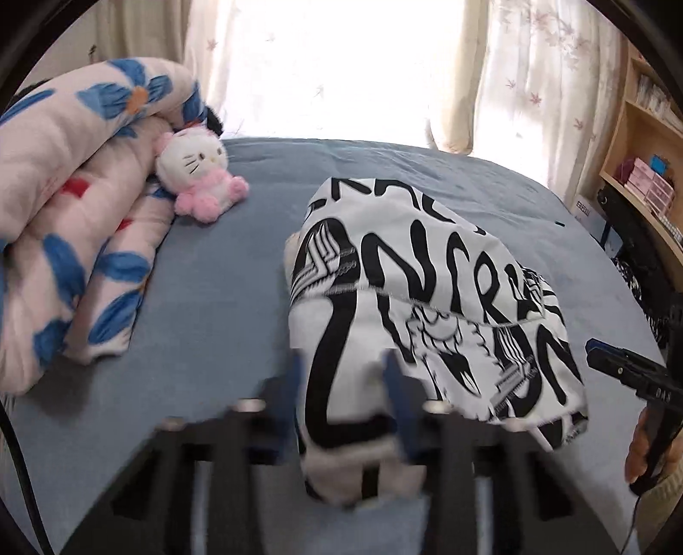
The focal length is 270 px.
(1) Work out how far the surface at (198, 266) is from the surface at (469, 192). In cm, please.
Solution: 72.2 centimetres
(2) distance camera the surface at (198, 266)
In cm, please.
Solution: 41.7 centimetres
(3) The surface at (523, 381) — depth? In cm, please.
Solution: 19.6 centimetres
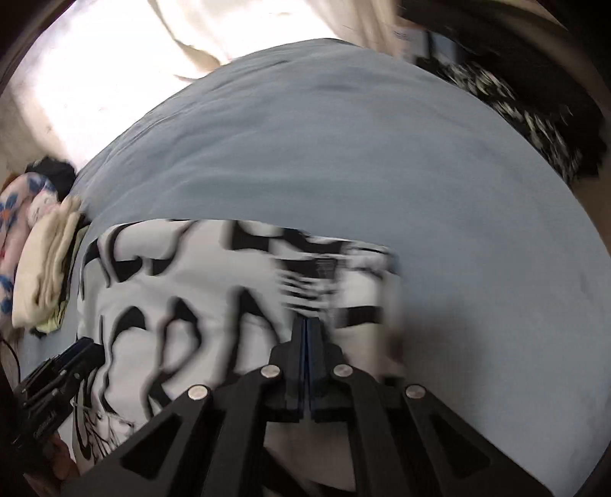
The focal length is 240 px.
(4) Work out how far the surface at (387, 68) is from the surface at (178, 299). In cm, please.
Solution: 47.6 centimetres
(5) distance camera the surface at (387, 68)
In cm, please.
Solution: 30.1 centimetres
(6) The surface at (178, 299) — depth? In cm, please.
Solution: 13.2 centimetres
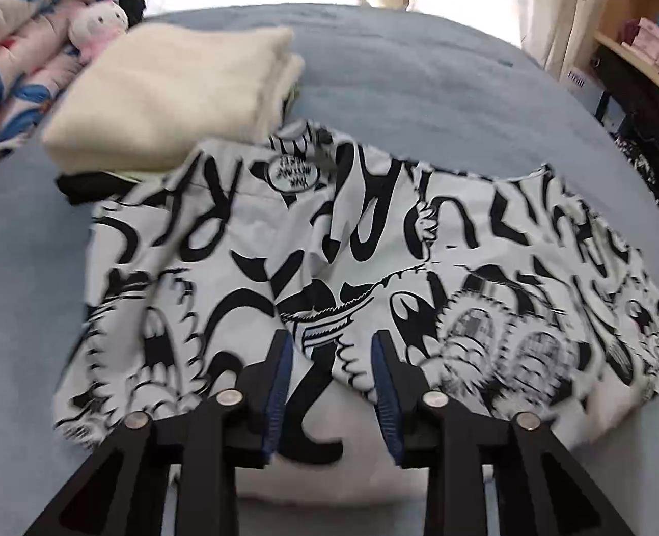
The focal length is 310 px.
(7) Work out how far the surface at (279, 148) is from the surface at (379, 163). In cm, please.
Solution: 9.8 centimetres
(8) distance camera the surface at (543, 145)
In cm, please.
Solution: 41.4 centimetres
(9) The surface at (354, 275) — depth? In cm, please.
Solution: 23.8 centimetres
